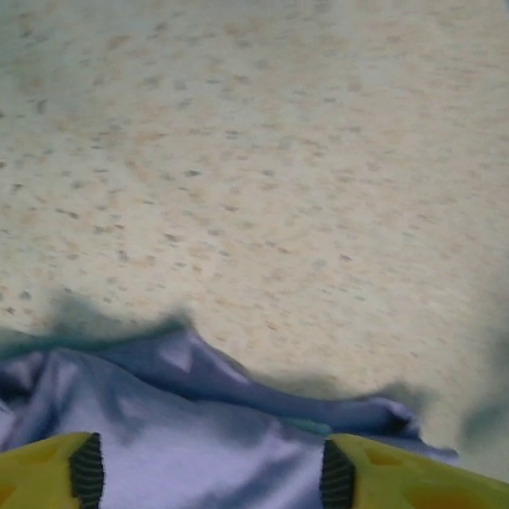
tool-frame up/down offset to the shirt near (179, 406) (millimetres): down by 51
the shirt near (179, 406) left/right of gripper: left
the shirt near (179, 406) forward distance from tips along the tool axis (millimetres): 72
